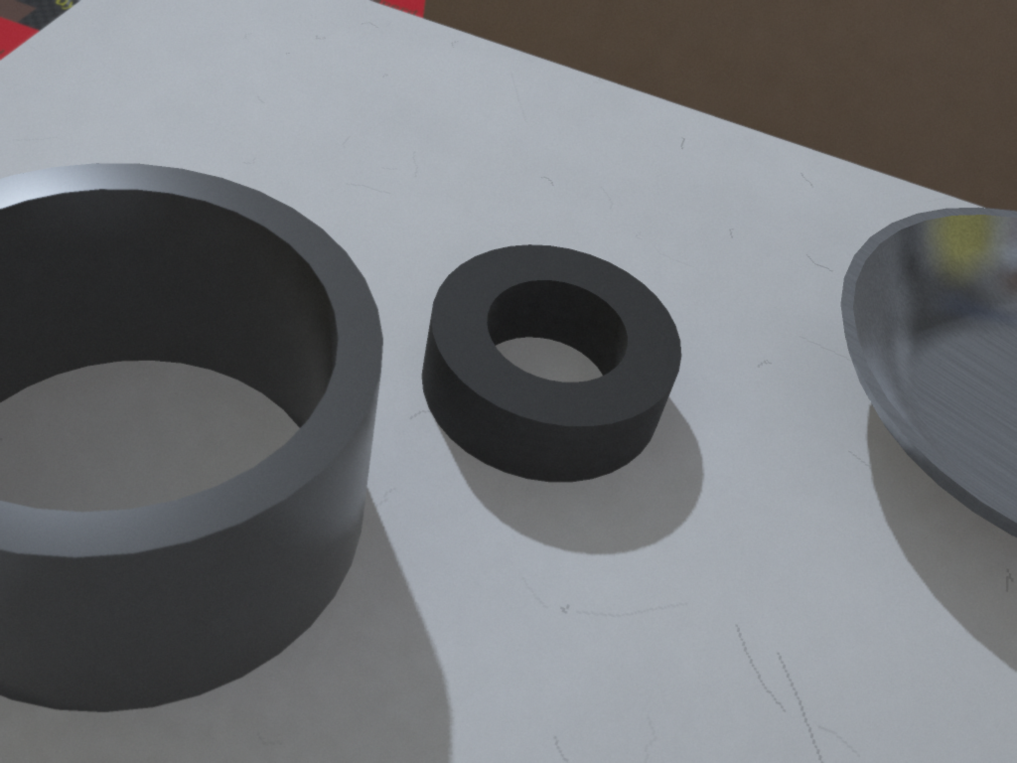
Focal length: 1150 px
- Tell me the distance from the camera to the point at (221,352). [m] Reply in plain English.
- In this image, the depth of the point at (221,352) is roughly 0.252 meters.
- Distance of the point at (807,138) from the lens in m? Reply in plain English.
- The point at (807,138) has a depth from the camera of 0.698 meters.
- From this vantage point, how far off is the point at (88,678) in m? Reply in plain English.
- The point at (88,678) sits 0.191 meters from the camera.
